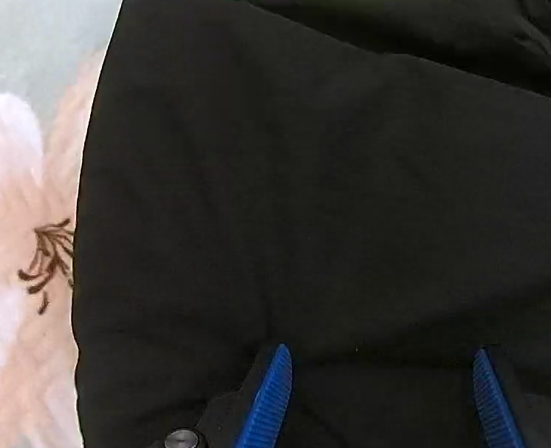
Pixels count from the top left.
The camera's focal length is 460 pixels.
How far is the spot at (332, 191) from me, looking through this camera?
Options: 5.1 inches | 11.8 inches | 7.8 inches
5.1 inches
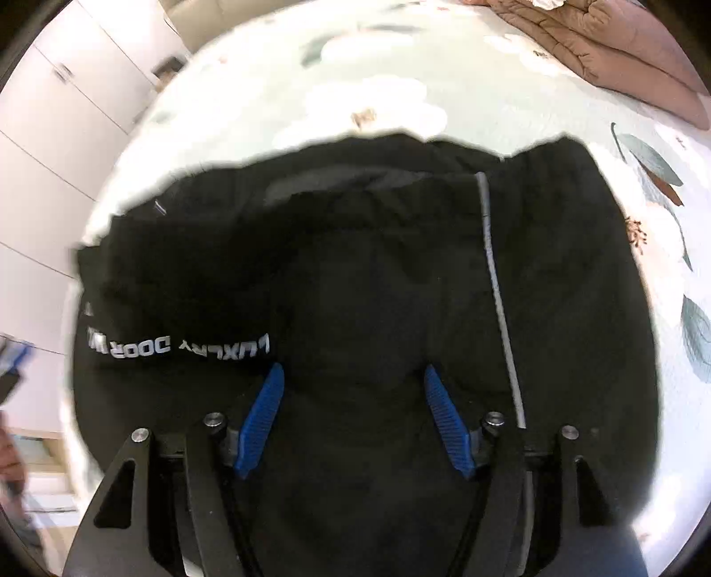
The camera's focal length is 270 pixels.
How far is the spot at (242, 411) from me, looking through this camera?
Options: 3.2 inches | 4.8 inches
3.2 inches
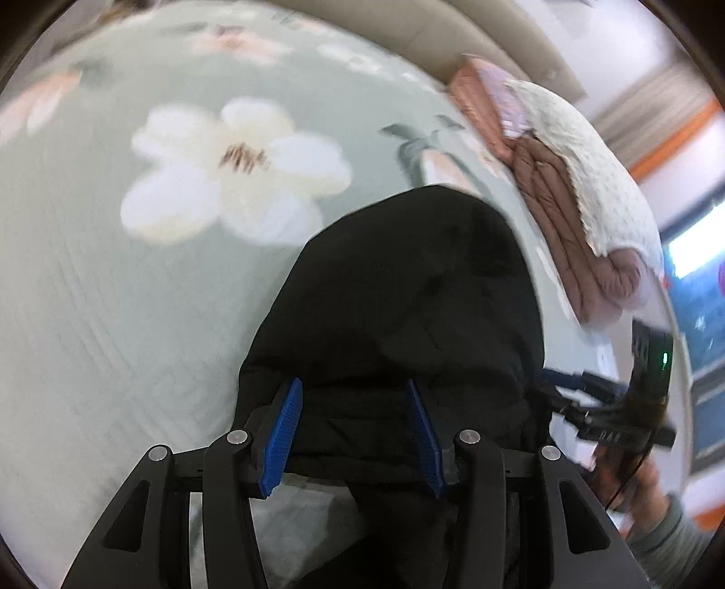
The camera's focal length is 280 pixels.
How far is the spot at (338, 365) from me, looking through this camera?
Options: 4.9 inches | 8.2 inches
4.9 inches
